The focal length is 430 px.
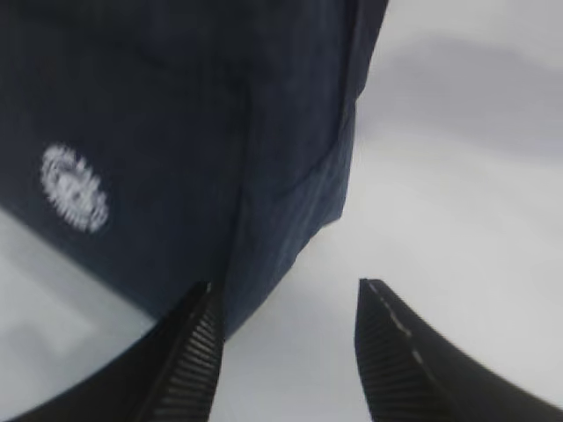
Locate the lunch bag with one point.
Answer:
[177,132]

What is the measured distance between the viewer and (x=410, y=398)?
0.249 ft

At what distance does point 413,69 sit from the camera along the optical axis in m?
0.353

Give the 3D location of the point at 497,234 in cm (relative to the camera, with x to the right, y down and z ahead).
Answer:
(13.7, 2.4, 27.7)

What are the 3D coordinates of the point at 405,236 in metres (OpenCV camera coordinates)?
(0.076, 0.025, 0.267)

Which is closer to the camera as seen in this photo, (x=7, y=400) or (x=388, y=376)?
(x=388, y=376)

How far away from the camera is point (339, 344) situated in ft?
0.746

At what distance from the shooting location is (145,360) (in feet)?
0.256

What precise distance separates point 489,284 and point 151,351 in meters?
0.231

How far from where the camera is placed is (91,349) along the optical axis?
21.1cm

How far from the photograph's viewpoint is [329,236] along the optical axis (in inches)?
10.22

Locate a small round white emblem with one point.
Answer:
(74, 189)

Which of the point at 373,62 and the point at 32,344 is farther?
the point at 373,62

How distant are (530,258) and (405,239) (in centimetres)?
7.9

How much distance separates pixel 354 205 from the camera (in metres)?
0.273

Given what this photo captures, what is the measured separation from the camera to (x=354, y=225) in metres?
0.266

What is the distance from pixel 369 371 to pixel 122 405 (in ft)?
0.199

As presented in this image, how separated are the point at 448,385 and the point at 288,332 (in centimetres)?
16.4

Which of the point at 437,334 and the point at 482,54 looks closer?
the point at 437,334
